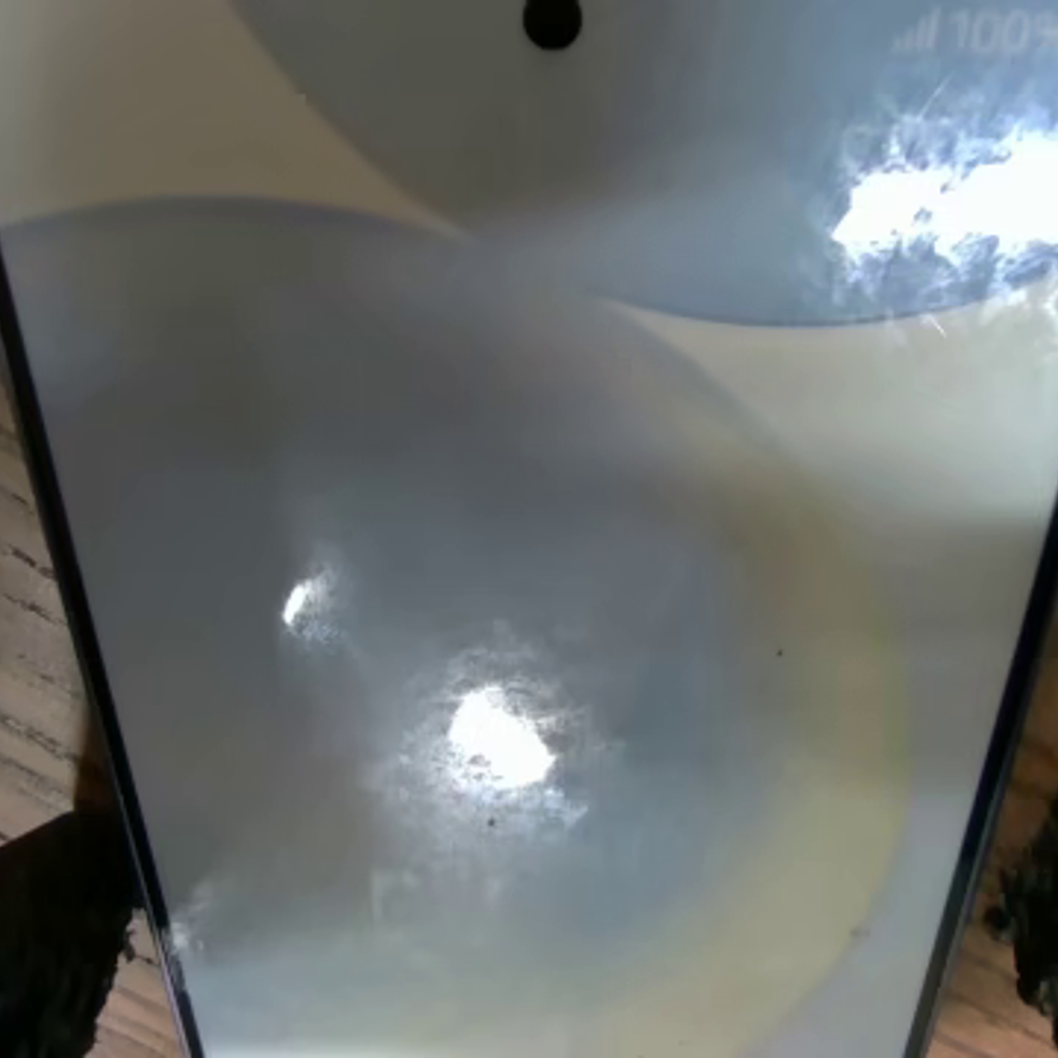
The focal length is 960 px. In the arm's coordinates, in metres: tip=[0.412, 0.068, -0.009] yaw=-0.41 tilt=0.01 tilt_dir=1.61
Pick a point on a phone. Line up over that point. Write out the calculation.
Phone: at (565, 327)
Spot straight below the gripper: (580, 867)
Gap right in the picture ≈ -0.002 m
Gap up in the picture ≈ 0.054 m
Picture right, in the arm's axes = (cos(yaw), sin(yaw)) = (cos(-0.41), sin(-0.41)) = (0.917, -0.399)
Picture up, in the arm's axes = (-sin(yaw), cos(yaw)) = (0.399, 0.917)
Move = gap right × picture right + gap up × picture up = -0.002 × (0.917, -0.399) + 0.054 × (0.399, 0.917) = (0.020, 0.050) m
New position = tip + move = (0.412, 0.068) + (0.020, 0.050) = (0.432, 0.118) m
Distance to move = √(0.020² + 0.050²) = 0.054 m
Lined up to begin with (within 0.02 m)? 0.054 ≥ 0.02, so no
